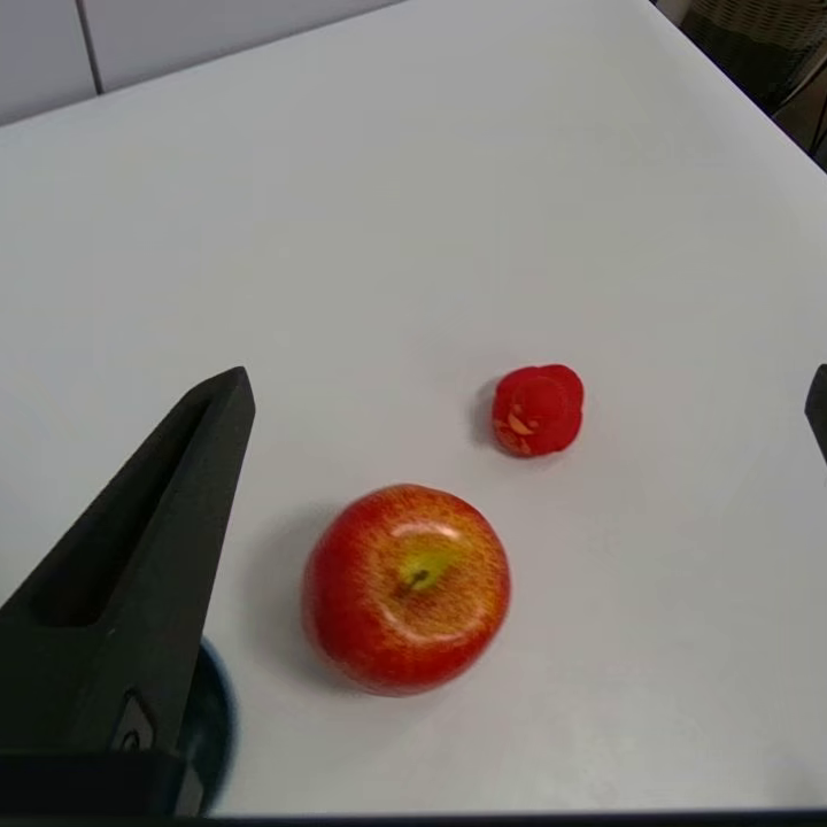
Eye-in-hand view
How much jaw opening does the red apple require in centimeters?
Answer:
The red apple: about 7.5cm.
